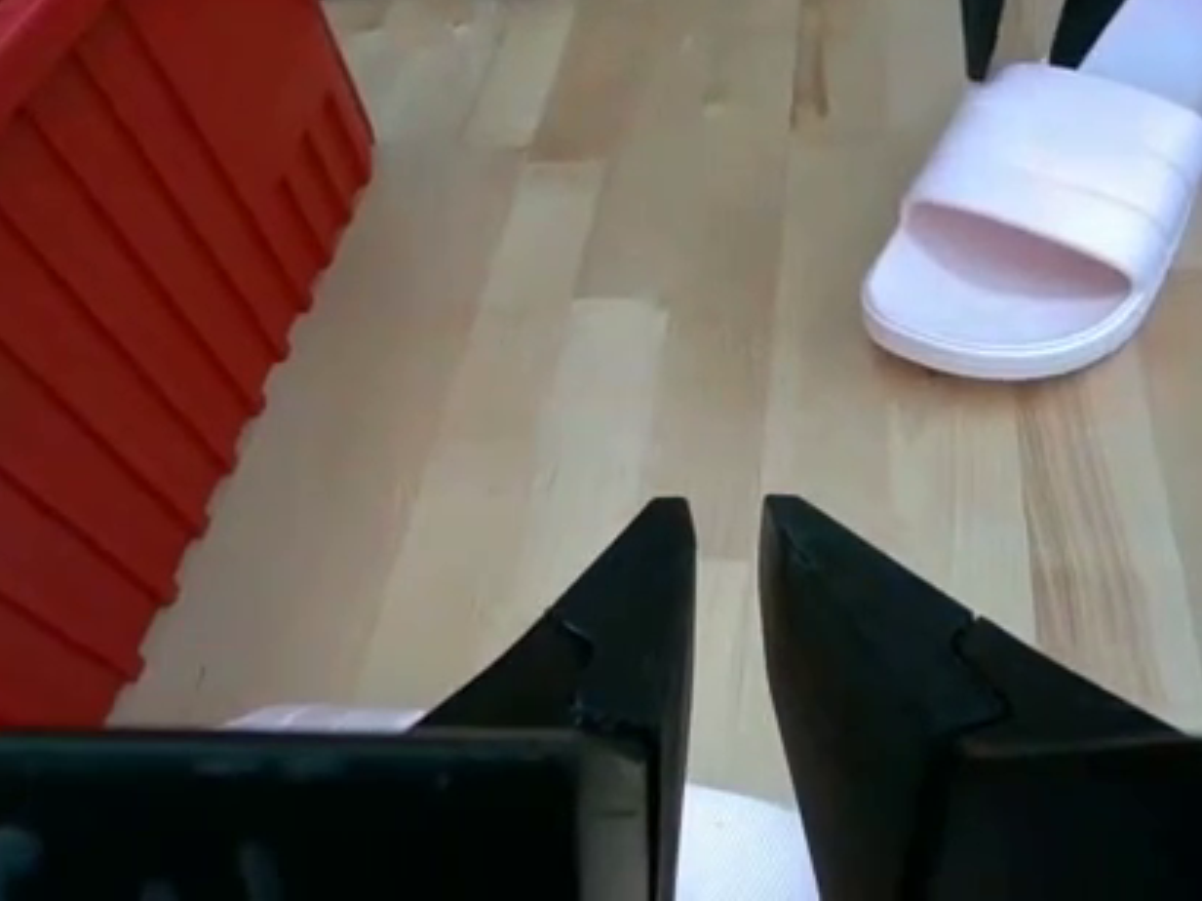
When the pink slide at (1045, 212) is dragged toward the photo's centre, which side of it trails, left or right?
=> right
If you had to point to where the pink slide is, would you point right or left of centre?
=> right
